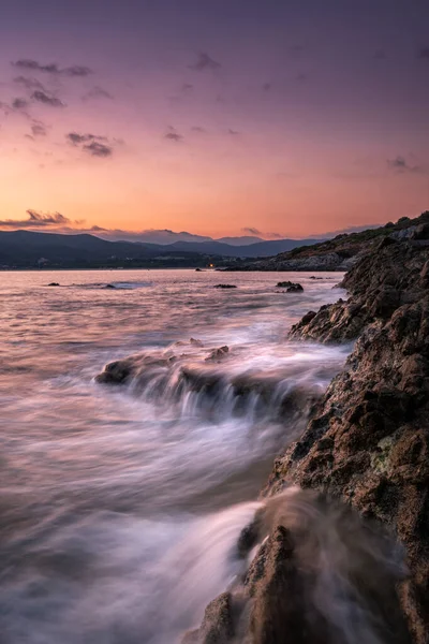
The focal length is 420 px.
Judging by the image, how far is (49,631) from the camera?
3.37 metres

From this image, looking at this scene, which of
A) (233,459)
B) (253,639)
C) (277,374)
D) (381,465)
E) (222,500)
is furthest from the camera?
(277,374)

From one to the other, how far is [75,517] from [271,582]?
10.0 feet

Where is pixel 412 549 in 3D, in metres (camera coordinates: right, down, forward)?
(1.37, 1.58, 2.95)

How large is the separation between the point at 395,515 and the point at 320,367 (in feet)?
17.3

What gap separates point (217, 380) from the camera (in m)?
8.43

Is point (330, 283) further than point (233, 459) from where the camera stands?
Yes

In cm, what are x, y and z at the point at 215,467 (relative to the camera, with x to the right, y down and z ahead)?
(1, 213, 623)

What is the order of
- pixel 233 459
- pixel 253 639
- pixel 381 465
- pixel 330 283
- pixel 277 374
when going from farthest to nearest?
1. pixel 330 283
2. pixel 277 374
3. pixel 233 459
4. pixel 381 465
5. pixel 253 639

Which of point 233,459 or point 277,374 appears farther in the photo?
point 277,374

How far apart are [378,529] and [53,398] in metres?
8.17

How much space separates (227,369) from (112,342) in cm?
921

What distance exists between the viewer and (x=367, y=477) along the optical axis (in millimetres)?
3576

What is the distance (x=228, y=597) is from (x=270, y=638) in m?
0.49

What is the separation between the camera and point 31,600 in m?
3.69

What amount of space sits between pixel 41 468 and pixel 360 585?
4.99 metres

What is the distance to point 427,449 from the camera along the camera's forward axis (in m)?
3.28

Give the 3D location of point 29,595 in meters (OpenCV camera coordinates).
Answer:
(-1.64, 2.41, 3.76)

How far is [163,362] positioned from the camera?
34.1 feet

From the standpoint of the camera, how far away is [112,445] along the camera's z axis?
7.20 meters

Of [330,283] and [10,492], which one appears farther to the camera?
[330,283]

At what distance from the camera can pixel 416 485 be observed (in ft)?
10.4

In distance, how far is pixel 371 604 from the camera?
2805 millimetres
